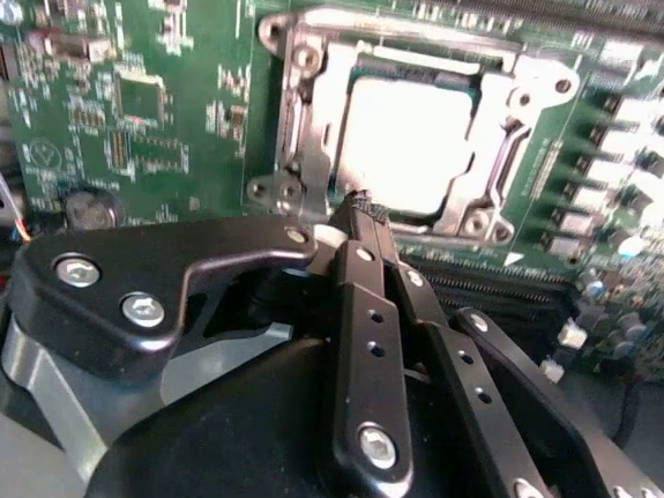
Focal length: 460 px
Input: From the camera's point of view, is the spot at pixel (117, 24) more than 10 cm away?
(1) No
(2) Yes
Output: (2) Yes
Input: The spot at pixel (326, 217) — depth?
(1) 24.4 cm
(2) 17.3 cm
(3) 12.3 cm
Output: (2) 17.3 cm
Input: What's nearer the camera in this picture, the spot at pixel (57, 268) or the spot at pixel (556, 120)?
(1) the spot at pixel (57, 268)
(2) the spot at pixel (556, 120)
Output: (1) the spot at pixel (57, 268)
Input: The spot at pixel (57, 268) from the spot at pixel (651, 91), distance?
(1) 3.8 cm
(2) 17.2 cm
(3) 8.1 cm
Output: (2) 17.2 cm
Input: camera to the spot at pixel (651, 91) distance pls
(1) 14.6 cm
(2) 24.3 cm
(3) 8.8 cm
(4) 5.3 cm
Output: (1) 14.6 cm
